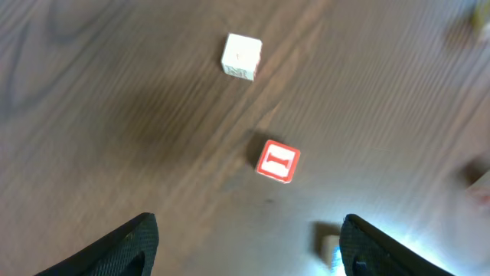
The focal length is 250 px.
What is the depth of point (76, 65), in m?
0.261
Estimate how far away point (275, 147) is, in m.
0.213
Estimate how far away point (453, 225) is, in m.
0.231
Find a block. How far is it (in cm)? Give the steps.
Location: (240, 60)
Edges: (236, 76), (246, 37)
Apparent size = sqrt((246 - 236)^2 + (76 - 37)^2) = 40 px
Actual size ≈ 3.6 cm
Distance = focal length * actual size / apparent size = 250 * 3.6 / 40 = 22.5 cm
